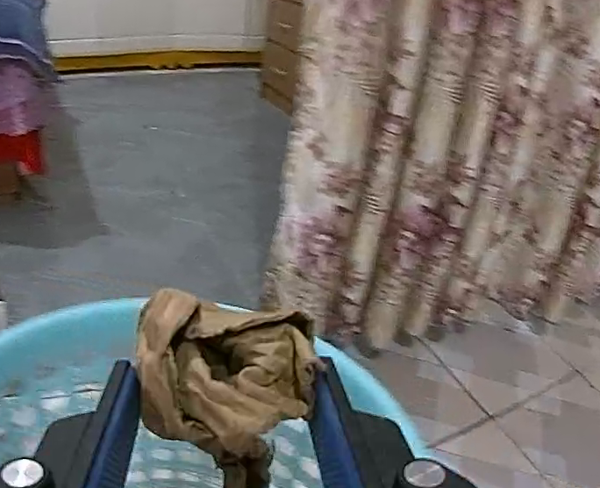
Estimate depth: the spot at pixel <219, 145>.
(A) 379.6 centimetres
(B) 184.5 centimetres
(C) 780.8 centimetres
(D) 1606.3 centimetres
B
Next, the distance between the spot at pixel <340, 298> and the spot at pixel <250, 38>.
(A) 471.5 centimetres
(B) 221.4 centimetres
B
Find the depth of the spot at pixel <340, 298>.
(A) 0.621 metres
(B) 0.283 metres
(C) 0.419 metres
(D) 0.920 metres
D
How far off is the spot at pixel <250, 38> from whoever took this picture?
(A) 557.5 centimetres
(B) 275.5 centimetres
B
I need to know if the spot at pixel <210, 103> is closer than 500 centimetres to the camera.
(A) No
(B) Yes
B
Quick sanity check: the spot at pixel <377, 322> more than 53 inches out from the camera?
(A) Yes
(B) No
B
